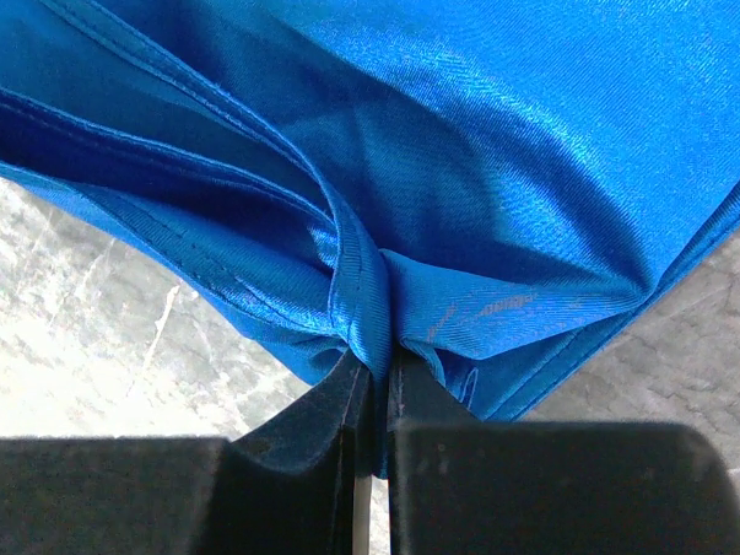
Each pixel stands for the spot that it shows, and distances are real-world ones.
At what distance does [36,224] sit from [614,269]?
0.223m

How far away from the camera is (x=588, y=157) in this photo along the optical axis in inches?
4.76

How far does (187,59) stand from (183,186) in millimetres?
42

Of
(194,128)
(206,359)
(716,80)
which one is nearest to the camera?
(716,80)

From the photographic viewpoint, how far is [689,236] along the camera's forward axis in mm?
115

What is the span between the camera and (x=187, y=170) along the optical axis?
0.491 feet

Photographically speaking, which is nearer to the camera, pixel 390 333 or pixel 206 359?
pixel 390 333

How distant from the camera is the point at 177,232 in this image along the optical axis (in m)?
0.143

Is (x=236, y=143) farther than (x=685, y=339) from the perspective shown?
Yes

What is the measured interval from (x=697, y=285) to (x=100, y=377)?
0.225 meters

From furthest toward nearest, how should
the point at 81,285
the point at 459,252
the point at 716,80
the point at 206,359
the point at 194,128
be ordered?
the point at 81,285 → the point at 206,359 → the point at 194,128 → the point at 459,252 → the point at 716,80

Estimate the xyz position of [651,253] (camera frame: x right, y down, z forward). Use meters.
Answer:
(0.065, -0.006, 0.119)

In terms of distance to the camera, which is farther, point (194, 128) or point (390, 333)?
point (194, 128)

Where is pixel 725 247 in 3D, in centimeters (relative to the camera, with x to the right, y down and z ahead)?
(8.0, -0.7, 11.3)

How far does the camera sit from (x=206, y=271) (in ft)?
0.454

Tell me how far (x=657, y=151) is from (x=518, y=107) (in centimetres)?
3.3

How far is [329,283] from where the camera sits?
135mm

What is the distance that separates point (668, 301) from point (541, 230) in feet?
0.113

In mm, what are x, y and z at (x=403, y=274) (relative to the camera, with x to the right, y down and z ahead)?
(9, -1, 135)

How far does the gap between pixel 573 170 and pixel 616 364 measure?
5.0 centimetres

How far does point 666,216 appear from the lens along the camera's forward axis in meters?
0.116

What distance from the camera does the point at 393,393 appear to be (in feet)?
0.327

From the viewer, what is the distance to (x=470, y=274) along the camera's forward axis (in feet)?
0.438
